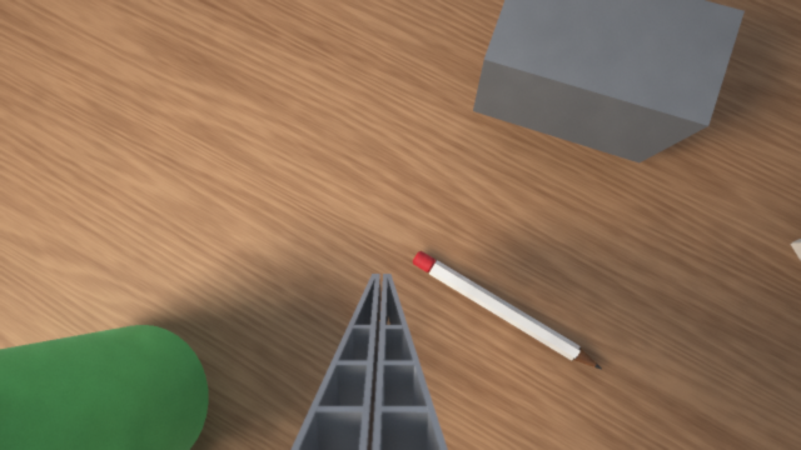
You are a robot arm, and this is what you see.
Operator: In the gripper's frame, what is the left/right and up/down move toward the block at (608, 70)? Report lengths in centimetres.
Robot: 7.7 cm to the right and 7.0 cm up to line up with the block at (608, 70).
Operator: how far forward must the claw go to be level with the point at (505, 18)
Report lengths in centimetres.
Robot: Looks like 4.4 cm.
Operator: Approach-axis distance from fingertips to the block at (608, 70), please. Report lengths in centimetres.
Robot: About 3.1 cm, forward only.
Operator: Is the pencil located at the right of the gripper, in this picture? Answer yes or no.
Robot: Yes
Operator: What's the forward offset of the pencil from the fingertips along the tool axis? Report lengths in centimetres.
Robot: I'd say 2.4 cm.
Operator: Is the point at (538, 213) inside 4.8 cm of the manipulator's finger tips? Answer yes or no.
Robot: No
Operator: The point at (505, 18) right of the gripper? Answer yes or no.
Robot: Yes
